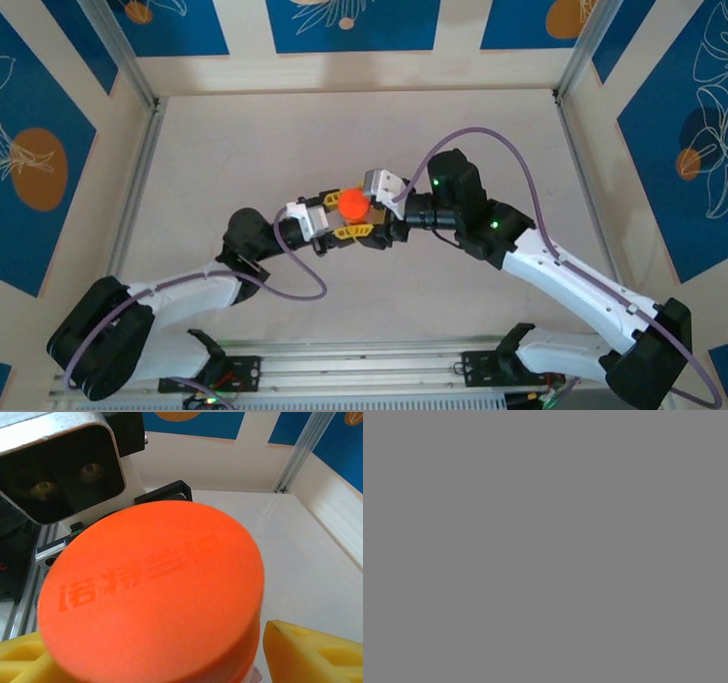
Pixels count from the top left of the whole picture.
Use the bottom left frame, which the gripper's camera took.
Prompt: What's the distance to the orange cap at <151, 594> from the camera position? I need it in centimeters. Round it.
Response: 6

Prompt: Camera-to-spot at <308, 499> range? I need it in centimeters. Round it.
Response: 75

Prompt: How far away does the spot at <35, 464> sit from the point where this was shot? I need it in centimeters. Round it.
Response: 7

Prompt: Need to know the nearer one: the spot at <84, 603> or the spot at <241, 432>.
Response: spot at <84, 603>

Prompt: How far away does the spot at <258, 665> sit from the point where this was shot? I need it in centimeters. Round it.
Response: 37

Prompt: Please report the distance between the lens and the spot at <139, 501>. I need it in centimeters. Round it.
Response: 14

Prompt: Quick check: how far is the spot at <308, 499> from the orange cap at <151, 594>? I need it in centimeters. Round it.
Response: 82

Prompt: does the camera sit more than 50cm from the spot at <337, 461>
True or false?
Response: true

